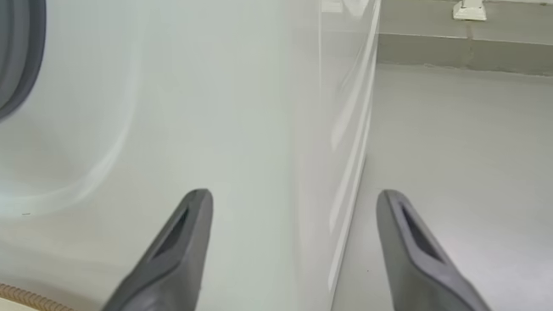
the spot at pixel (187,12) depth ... 0.167 m
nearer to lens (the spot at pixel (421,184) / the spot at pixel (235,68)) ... the spot at pixel (235,68)
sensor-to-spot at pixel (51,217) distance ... 0.312 m
